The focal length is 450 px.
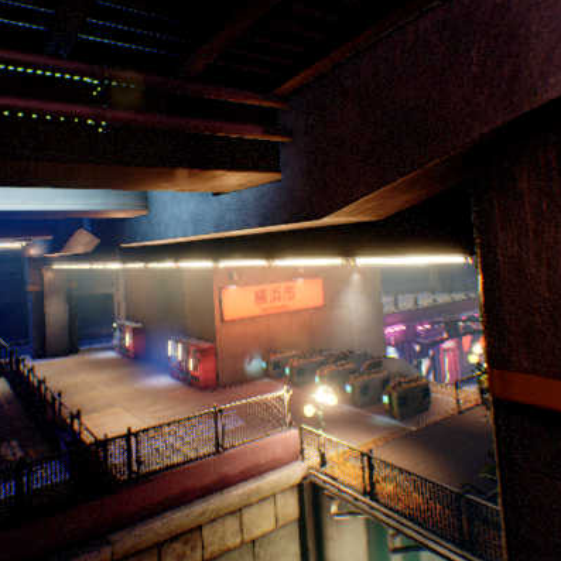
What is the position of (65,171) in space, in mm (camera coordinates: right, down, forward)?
(-2934, -1480, 5706)

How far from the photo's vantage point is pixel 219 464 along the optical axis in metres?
12.8

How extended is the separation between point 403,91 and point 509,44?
1.21 m

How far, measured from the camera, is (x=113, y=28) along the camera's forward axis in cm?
509

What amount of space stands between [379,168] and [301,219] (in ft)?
5.22

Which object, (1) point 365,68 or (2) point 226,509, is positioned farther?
(2) point 226,509

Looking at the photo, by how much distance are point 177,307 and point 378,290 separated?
41.2 ft

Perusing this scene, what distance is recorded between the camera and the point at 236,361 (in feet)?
74.7

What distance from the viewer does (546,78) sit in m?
4.47

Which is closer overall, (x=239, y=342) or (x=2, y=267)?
(x=239, y=342)

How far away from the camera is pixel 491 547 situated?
1089 cm

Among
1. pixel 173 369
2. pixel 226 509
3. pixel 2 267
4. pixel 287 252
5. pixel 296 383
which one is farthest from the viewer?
pixel 2 267

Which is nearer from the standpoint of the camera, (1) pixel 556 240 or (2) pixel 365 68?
(1) pixel 556 240

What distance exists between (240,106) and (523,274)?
4.42m

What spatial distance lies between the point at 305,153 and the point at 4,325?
139ft

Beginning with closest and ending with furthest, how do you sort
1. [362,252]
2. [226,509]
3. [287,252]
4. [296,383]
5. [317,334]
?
[362,252], [287,252], [226,509], [296,383], [317,334]

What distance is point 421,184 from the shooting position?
6279mm

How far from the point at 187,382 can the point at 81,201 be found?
14.2 m

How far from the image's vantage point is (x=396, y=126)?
18.6 ft

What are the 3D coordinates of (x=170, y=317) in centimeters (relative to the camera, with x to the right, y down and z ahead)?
(-636, 205, 2569)

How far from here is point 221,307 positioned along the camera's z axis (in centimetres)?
2196

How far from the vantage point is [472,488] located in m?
13.3

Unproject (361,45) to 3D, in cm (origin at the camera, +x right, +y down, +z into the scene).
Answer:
(106, -312, 587)
